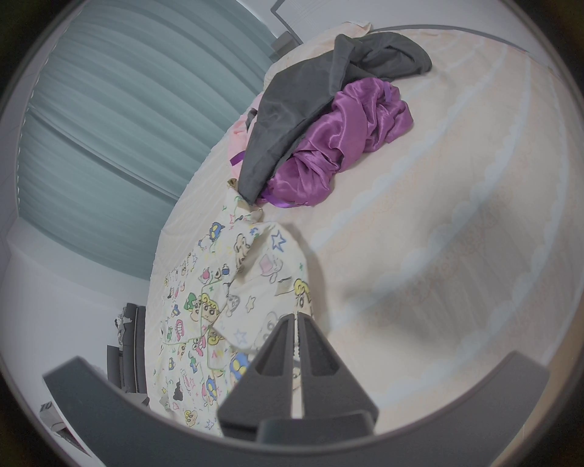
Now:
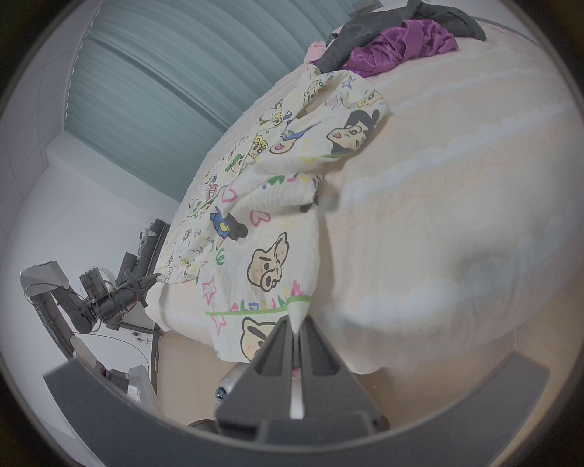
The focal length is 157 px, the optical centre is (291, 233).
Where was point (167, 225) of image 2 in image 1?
[140, 309]
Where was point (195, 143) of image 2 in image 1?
[147, 220]
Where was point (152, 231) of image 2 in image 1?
[126, 317]
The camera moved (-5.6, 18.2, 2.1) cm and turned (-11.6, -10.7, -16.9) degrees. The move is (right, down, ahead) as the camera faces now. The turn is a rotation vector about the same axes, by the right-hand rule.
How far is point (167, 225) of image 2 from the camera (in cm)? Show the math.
Same point in image 1: (140, 309)
Lens distortion: too large to triangulate
Estimated depth: about 199.1 cm
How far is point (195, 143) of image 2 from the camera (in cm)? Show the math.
Same point in image 1: (147, 220)
Lens distortion: too large to triangulate
Estimated depth: about 146.7 cm
